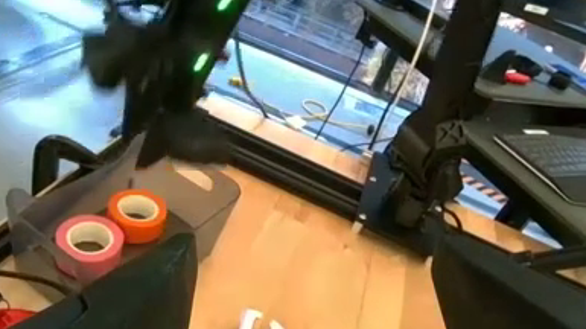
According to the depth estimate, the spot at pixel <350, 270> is 0.602 metres from the camera.
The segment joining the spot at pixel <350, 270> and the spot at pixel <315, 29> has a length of 3.103 metres.
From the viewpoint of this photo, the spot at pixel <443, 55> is 0.567 metres away.
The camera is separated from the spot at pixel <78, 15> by 3.032 metres.
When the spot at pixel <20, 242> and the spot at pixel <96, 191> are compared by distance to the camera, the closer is the spot at pixel <20, 242>.
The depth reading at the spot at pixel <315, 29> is 3.510 metres.
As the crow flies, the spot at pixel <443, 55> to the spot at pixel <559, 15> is 0.615 metres.
